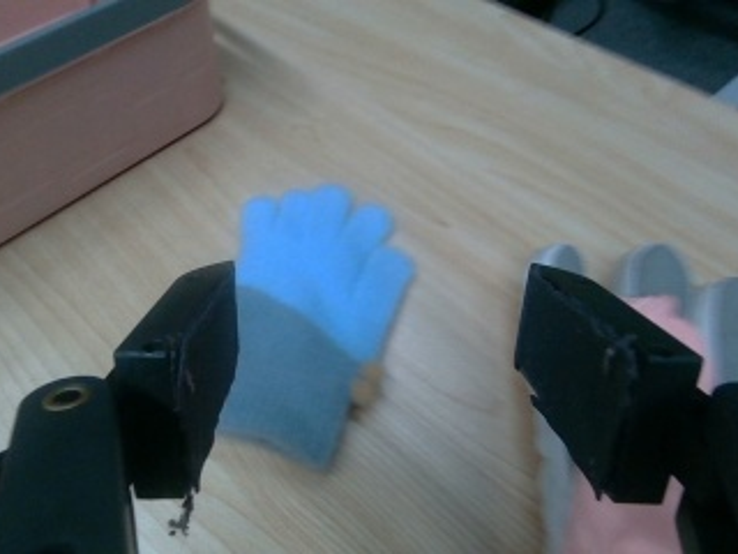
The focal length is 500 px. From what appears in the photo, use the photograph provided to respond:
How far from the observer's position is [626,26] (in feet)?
4.677

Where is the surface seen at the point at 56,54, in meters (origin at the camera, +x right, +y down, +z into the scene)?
(-0.130, -0.093, 0.197)

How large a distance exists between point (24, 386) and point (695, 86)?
1517 millimetres

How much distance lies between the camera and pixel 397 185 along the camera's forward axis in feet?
0.884

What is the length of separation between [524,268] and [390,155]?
0.097 meters

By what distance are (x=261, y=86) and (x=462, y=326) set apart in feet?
0.658

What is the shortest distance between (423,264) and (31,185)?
19.2 centimetres

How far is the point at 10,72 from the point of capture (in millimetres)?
188

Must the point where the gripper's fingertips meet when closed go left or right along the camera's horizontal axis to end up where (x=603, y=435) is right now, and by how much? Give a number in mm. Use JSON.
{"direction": "right", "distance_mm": 34}

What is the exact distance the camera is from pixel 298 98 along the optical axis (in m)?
0.308

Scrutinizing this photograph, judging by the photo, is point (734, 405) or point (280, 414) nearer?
point (734, 405)

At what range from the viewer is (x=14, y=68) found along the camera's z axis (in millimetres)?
188

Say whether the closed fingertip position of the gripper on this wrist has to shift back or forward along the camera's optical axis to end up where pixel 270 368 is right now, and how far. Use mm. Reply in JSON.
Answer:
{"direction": "forward", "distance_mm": 81}

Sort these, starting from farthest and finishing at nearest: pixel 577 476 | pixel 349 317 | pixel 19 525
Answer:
pixel 349 317
pixel 577 476
pixel 19 525

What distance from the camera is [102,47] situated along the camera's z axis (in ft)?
0.689

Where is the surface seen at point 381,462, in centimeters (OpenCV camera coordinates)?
(0.4, 7.0, 19.0)

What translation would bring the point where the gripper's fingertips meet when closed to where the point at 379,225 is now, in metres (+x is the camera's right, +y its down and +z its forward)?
(0.005, -0.032, 0.132)

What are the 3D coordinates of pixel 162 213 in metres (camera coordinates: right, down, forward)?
(-0.107, -0.033, 0.253)

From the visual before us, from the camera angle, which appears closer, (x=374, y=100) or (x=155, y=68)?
(x=155, y=68)

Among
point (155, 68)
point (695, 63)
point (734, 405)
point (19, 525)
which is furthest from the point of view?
point (695, 63)

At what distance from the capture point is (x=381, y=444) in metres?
0.194

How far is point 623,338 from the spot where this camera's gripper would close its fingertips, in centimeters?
5.3

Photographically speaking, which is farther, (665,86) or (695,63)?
(695,63)

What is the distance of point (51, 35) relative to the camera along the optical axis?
191mm

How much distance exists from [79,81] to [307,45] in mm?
169

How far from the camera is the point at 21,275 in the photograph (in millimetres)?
229

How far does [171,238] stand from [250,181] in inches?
2.09
